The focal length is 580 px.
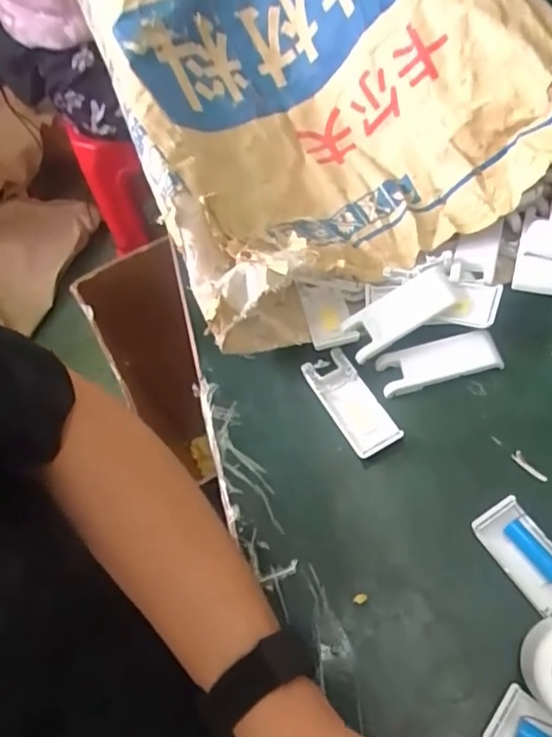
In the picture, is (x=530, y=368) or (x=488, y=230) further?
(x=488, y=230)

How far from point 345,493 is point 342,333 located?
14.0 centimetres

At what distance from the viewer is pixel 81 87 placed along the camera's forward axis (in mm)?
1298

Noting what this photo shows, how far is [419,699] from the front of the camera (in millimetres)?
345

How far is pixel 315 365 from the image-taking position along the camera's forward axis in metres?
0.516

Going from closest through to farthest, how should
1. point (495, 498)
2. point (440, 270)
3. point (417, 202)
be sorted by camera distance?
point (495, 498), point (440, 270), point (417, 202)

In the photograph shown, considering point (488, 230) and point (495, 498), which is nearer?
point (495, 498)

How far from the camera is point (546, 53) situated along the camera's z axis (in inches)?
19.62

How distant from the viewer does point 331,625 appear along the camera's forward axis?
0.386 metres

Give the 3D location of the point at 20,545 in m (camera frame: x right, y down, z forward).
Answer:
(-0.129, 0.093, 0.311)

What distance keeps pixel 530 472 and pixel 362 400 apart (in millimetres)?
149

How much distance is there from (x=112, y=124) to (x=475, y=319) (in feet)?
3.551

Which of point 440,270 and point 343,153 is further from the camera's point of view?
point 343,153

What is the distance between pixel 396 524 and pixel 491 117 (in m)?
0.377

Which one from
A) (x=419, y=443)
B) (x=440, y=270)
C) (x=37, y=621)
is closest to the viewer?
(x=37, y=621)

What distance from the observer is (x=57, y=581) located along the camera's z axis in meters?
0.324

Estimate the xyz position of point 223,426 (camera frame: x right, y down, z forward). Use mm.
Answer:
(-42, 52, 502)

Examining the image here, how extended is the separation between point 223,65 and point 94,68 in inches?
27.50

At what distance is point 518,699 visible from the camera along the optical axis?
0.325 m

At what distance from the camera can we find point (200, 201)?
53.1 cm

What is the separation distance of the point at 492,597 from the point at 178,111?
54.3cm

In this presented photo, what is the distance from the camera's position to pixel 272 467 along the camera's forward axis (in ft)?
1.534

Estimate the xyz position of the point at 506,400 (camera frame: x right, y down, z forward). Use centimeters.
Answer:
(19.4, 2.8, 45.7)
